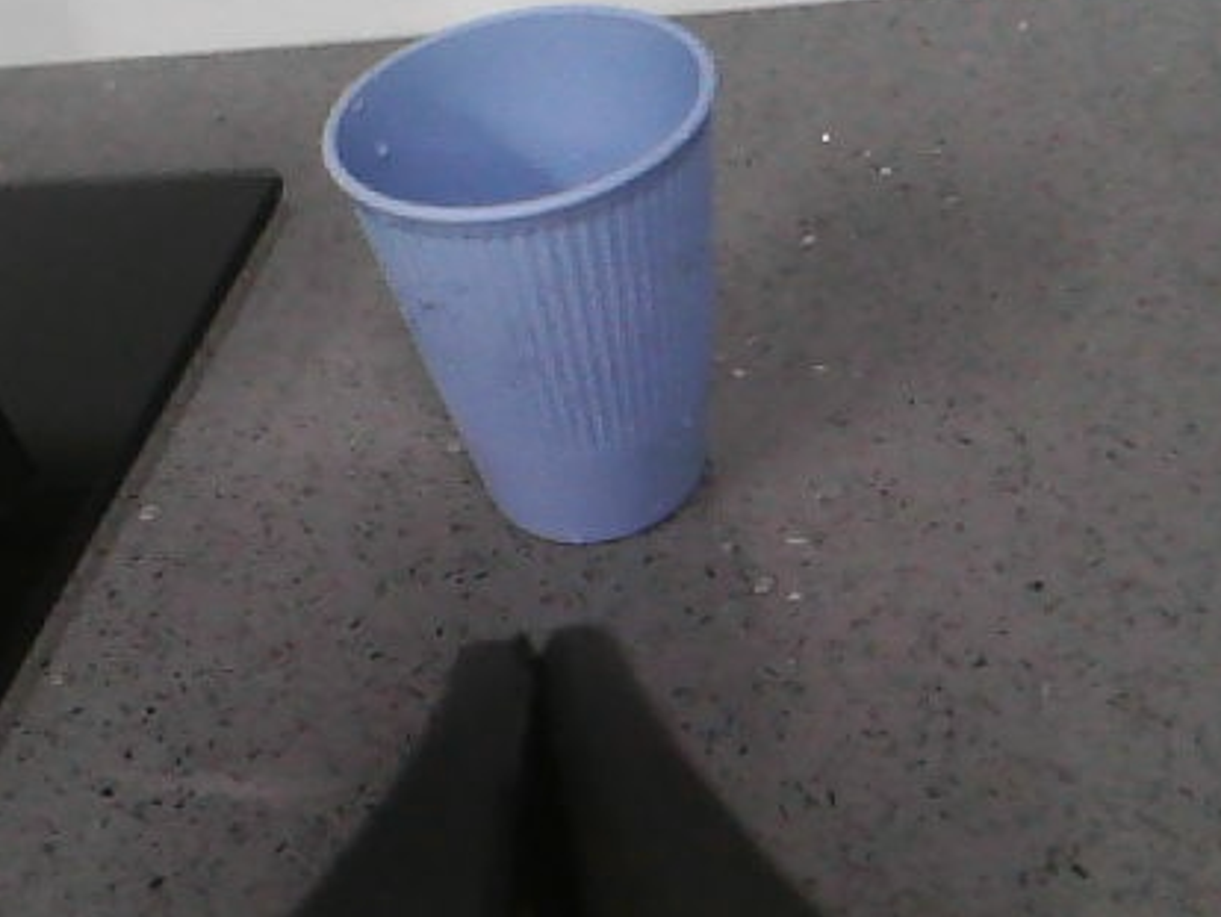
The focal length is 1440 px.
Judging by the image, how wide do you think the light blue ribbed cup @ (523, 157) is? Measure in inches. approximately 2.7 inches
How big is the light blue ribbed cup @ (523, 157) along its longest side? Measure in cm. approximately 11.9 centimetres
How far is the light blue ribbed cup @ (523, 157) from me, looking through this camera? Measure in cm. approximately 34.2 centimetres
